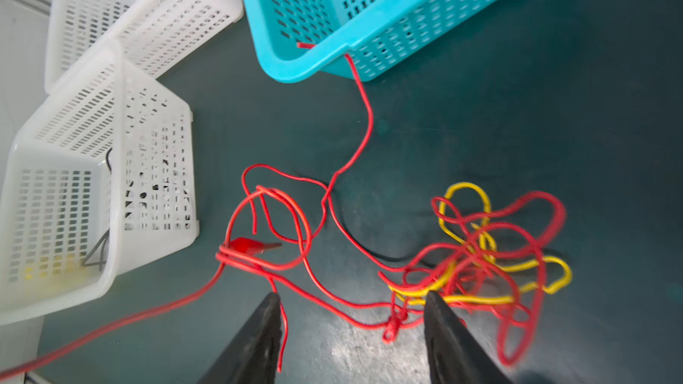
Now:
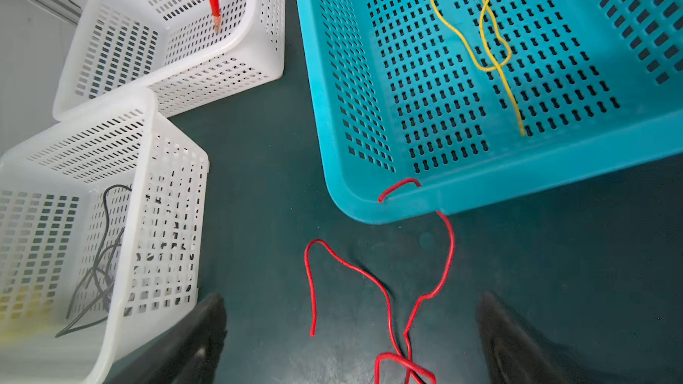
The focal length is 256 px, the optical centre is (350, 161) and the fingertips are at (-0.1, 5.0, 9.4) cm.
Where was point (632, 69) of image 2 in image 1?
out of view
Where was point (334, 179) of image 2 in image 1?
[266, 53]
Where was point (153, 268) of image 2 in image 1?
[148, 205]
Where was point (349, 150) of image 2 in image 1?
[284, 33]
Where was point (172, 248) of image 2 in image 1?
[165, 188]
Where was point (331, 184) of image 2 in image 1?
[263, 61]
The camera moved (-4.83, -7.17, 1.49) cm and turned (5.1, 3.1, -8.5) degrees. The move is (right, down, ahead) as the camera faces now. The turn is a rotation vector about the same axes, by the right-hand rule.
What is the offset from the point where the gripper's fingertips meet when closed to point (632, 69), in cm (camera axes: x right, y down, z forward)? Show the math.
Match in image 1: out of view, so can't triangulate
Depth ~ 19.6 cm
Right of the camera ~ 21.7 cm
Down from the camera ~ -6.6 cm
From the fingertips = (right, down, depth) - fingertips = (21.7, -6.6, 19.6) - (-0.1, 5.0, 9.4) = (21.8, -11.6, 10.2) cm
If I closed now, would that point be between the fingertips? no
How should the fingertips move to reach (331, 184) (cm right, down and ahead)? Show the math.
Match in image 1: (263, 61)
Lens distortion: small
Corrected for the turn = (263, 61) rotated by (-5.1, -3.1, 8.5) degrees = (264, 72)
Shift in y = 72 - 184 = -112 px
Pixels from centre = 72 - 161 = -89 px
Depth = (focal length * move down - pixels from centre * move ahead) / shift = (256 * (-7.17) - (-89) * 1.49) / (-112) = (-1835.52 - (-132.61)) / (-112) = -1702.91 / (-112) = 15.2 cm
Right of the camera = (x - centre x) * depth / focal length = (331 - 350) * 15.2 / 256 = -1.1 cm
Down from the camera = (y - centre y) * depth / focal length = (184 - 161) * 15.2 / 256 = 1.4 cm
From the fingertips = (right, down, depth) - fingertips = (-1.1, 1.4, 15.2) - (-0.1, 5.0, 9.4) = (-1.0, -3.6, 5.8) cm
If I closed now, would that point be between the fingertips? no
